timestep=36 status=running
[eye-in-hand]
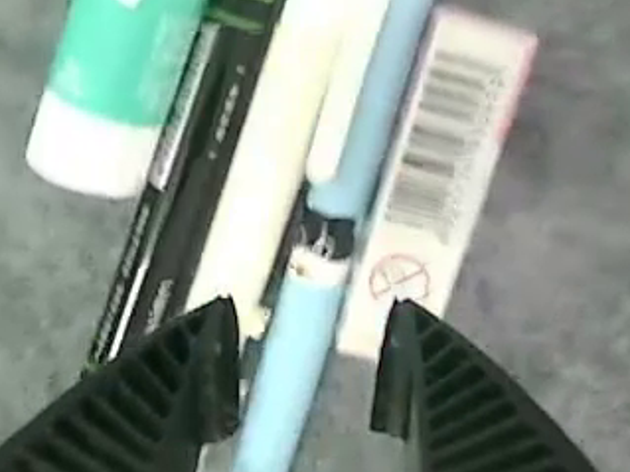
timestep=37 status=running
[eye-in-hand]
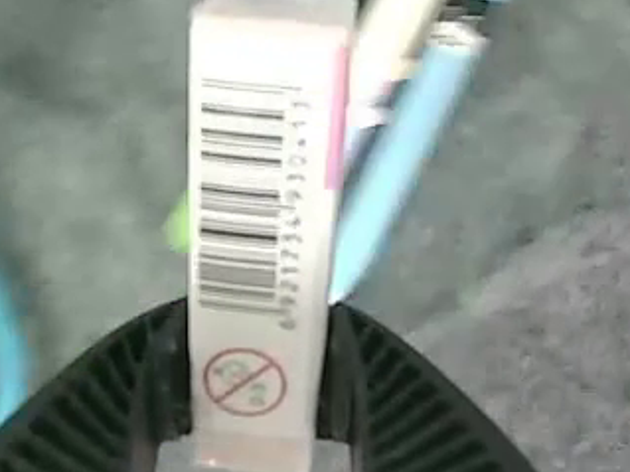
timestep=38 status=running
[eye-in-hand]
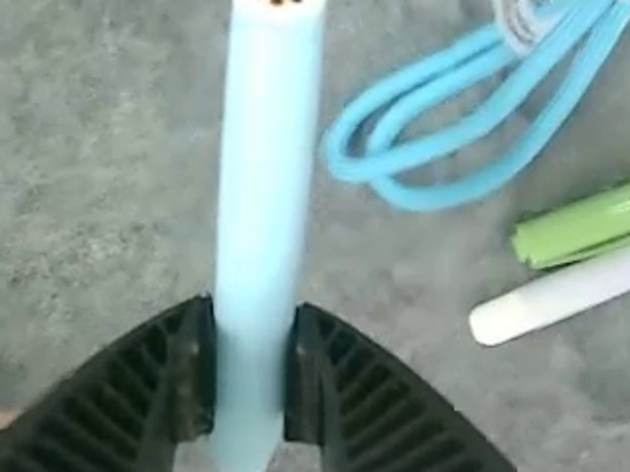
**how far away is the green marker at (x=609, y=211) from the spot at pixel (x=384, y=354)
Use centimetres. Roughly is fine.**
13 cm

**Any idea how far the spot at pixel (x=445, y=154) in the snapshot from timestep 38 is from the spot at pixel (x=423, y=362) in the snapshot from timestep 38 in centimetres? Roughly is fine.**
6 cm

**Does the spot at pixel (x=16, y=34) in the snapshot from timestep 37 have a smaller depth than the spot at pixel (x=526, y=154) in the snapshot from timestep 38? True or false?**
true

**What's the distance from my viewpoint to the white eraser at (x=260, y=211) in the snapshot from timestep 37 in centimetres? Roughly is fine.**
11 cm

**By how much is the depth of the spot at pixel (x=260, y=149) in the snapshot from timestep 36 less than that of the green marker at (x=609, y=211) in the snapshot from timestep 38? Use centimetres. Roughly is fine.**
8 cm

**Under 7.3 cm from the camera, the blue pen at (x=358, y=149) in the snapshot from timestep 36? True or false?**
false

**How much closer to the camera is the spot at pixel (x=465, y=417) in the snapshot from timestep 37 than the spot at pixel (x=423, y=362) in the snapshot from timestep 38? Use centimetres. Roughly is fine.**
14 cm

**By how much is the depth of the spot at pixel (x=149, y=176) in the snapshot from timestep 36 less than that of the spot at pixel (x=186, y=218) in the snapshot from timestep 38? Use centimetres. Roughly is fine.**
8 cm

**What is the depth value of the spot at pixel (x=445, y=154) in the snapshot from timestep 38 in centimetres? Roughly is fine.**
23 cm

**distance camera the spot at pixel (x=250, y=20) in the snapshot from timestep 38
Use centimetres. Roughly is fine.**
11 cm

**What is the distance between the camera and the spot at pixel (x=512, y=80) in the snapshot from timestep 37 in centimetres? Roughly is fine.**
20 cm

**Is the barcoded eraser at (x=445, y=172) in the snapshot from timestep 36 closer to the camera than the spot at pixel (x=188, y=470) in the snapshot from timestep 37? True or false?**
true

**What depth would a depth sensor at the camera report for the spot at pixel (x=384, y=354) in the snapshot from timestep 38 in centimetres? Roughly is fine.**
12 cm

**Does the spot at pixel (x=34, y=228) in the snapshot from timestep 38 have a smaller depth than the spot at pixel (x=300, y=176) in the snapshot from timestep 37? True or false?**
false

